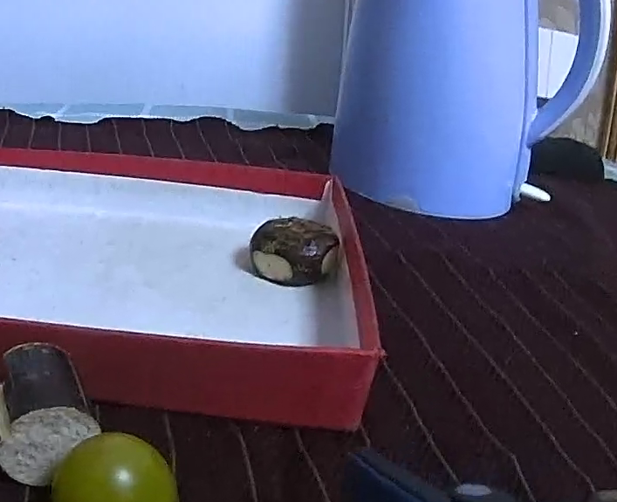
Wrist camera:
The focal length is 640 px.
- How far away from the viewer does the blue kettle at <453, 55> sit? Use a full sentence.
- The distance between the camera and the blue kettle at <453, 55> comes out to 0.436 meters.
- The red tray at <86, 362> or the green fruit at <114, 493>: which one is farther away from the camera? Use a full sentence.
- Comparing the green fruit at <114, 493> and the red tray at <86, 362>, the more distant object is the red tray.
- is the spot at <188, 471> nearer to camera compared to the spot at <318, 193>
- yes
